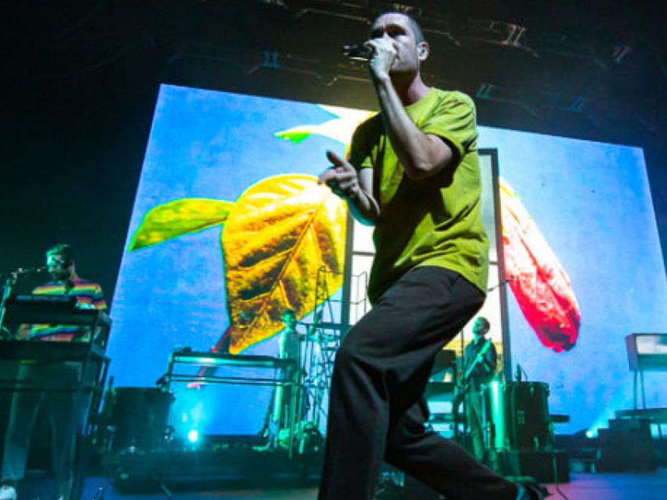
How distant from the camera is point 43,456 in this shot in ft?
20.1

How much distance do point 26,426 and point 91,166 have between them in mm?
3436

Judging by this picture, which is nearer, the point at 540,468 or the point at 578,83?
the point at 540,468

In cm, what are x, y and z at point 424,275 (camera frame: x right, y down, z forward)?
(21, 6, 116)

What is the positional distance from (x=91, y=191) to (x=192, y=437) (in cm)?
295

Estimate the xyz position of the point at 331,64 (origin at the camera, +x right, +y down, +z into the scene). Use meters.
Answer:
(0.06, -2.53, 7.23)

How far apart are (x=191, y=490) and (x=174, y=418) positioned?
0.93m

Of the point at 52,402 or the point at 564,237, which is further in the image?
the point at 564,237

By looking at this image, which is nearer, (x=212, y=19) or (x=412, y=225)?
(x=412, y=225)

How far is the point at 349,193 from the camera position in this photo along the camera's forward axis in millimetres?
1360

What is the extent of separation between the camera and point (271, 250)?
6.64 metres

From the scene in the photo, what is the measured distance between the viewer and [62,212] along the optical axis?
6372 millimetres

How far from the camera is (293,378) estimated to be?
18.1 feet

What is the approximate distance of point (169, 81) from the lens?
7.46 metres

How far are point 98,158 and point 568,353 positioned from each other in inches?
240

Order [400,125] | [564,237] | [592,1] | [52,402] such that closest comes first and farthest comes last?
[400,125]
[52,402]
[592,1]
[564,237]

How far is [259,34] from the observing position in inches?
276

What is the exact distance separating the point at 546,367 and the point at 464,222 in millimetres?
5690

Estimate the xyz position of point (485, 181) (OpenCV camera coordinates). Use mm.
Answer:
(2069, -911, 6669)

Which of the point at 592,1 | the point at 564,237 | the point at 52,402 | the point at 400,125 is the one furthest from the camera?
the point at 564,237

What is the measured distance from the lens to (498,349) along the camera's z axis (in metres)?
5.89

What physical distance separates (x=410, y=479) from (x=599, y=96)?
639cm

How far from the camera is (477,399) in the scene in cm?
420
